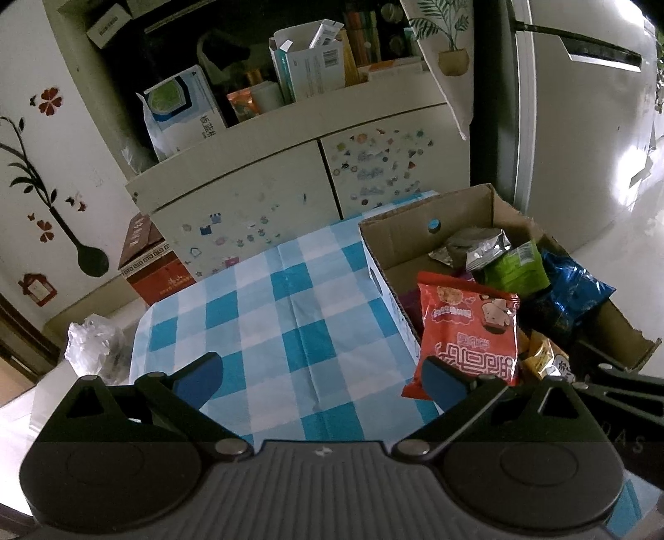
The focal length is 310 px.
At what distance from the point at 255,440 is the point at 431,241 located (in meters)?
0.306

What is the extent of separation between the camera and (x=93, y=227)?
78.4 cm

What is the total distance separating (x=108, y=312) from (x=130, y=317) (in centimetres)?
16.2

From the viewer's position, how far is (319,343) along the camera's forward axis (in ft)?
1.114

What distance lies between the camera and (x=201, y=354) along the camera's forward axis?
0.378 metres

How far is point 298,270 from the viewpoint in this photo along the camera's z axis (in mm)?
430

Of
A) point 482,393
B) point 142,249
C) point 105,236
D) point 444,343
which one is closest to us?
point 482,393

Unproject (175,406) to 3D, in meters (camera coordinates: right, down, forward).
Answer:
(-0.042, 0.034, 0.075)

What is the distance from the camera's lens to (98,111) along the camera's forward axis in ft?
0.911

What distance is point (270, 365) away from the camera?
33.7 centimetres

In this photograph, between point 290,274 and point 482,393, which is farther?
point 290,274

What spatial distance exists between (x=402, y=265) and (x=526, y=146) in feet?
1.056

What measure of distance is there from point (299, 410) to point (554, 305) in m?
0.266

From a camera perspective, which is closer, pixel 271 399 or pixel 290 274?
pixel 271 399

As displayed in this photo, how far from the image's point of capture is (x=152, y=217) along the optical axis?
1.267ft

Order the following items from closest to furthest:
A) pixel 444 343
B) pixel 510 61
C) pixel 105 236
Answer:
pixel 444 343, pixel 510 61, pixel 105 236

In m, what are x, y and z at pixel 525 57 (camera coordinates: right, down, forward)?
(0.301, -0.337, 0.288)

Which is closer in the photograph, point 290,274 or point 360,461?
point 360,461

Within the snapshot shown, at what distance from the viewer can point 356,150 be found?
0.413 meters

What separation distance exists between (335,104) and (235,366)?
1.182 ft

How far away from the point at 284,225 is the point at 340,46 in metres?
0.274

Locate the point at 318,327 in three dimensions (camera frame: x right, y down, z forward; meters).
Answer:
(-0.006, 0.050, 0.356)

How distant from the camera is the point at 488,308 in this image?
0.212 m
